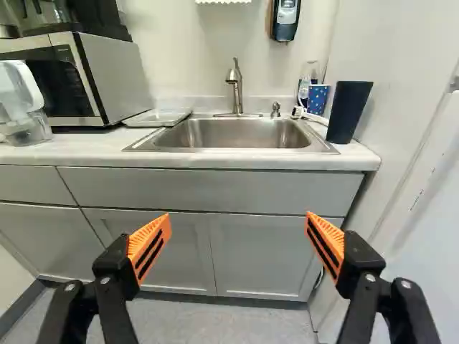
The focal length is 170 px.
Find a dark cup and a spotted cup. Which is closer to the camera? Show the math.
Dark cup: pixel (349, 107), depth ~ 46.7 cm
Spotted cup: pixel (317, 98), depth ~ 76.2 cm
Comparison: 46.7 < 76.2
Closer: dark cup
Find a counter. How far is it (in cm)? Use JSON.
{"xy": [86, 150], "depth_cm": 51.9}
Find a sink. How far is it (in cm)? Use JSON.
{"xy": [236, 133], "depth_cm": 88.5}
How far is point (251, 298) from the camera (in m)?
0.892
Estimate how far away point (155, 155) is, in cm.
48.2
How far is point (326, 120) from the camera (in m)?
0.697
